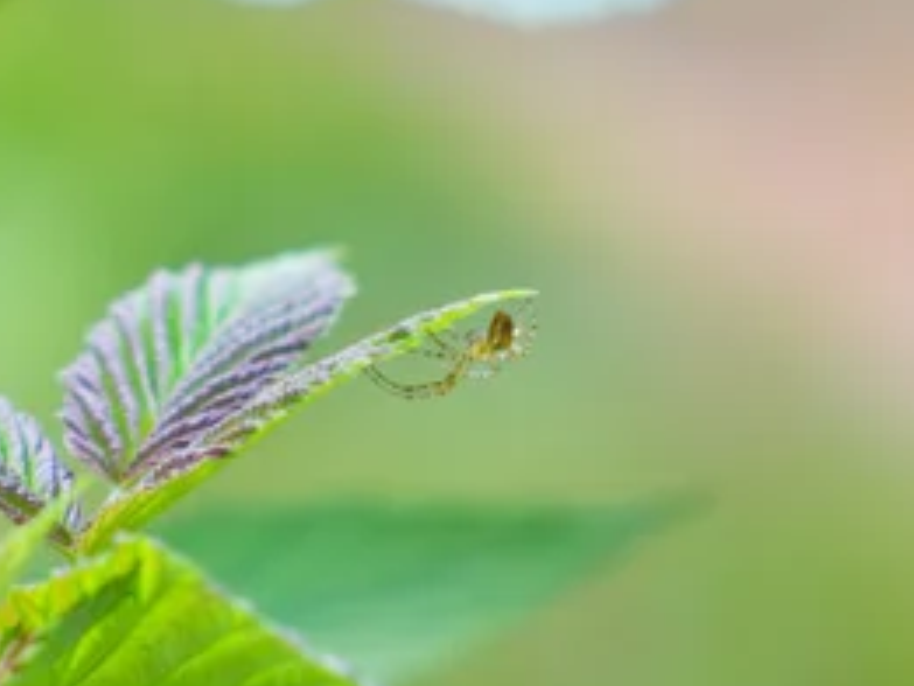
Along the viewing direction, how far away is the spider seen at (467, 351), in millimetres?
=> 302 millimetres.
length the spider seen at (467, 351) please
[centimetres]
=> 1.3 centimetres.
